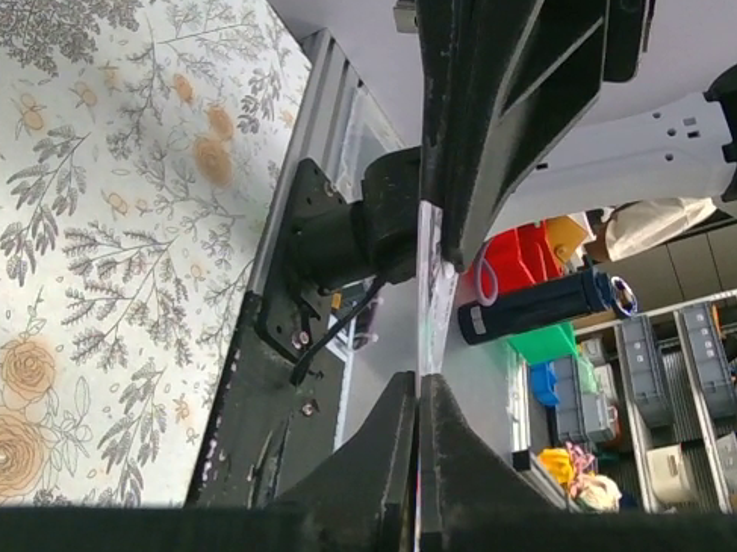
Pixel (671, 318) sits 4033 mm from the camera.
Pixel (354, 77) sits 772 mm from the camera.
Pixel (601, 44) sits 176 mm from the camera.
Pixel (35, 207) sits 357 mm from the camera.
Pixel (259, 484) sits 433 mm from the camera.
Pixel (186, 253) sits 444 mm from the camera.
